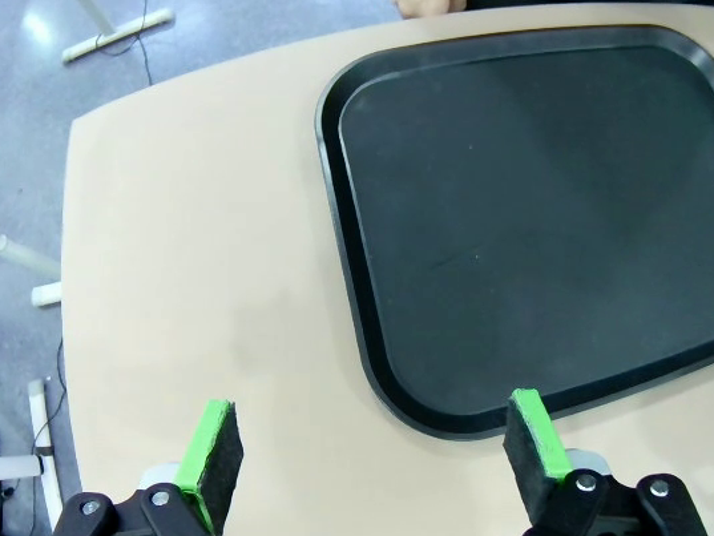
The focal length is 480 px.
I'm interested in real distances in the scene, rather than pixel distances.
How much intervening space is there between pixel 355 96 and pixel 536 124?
129mm

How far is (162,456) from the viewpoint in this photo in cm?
27.9

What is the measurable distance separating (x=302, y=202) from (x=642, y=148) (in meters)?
0.245

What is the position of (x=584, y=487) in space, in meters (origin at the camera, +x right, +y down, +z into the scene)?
(0.048, 0.046, 0.086)

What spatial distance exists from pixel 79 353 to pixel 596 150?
393 millimetres

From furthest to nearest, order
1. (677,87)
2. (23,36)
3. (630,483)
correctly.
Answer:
(23,36)
(677,87)
(630,483)

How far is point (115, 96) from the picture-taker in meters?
1.451

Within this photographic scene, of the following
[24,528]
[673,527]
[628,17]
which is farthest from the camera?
[24,528]

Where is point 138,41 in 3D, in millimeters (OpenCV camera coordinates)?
(-803, -827, 1509)

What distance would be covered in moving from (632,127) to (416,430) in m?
0.260

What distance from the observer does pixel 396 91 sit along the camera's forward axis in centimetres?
32.6

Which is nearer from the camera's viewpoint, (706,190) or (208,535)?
(208,535)

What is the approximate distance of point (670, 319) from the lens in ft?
0.865

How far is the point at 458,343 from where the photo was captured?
0.904 ft

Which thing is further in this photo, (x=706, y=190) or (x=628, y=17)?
(x=628, y=17)

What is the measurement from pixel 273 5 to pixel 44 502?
1776 millimetres

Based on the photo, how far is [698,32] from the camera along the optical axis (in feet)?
1.064

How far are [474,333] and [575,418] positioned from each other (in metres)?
0.082

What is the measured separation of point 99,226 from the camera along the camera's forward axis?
328 mm

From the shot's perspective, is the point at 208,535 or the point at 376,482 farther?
the point at 376,482

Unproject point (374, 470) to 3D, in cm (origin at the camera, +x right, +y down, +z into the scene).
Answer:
(1.0, 11.8, 26.5)

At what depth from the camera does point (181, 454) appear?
27.9cm

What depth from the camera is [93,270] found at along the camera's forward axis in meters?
0.319
